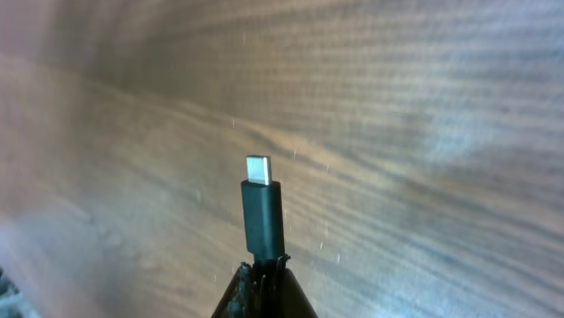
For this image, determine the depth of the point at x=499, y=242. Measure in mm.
156 mm, roughly.
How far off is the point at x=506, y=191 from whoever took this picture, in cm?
It's roughly 15.2 cm from the lens.
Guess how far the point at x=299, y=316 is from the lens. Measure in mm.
Depth: 63 mm.
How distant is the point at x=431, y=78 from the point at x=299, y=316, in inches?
It's about 5.5 in.
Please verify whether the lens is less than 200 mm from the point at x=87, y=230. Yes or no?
no
